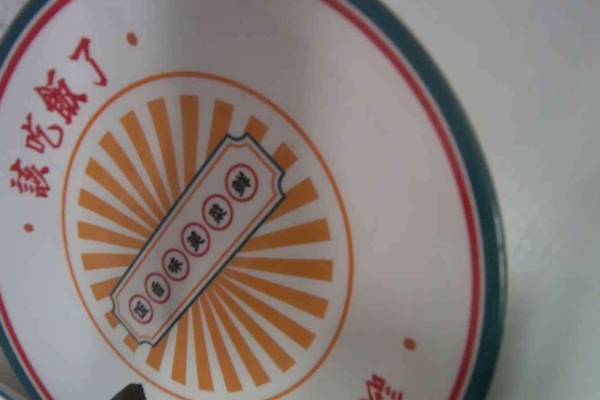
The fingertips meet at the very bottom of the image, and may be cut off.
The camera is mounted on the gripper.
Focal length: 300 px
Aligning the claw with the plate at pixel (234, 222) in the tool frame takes 0.7 inches left and 1.7 inches up.
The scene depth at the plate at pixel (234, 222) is 4.0 inches.
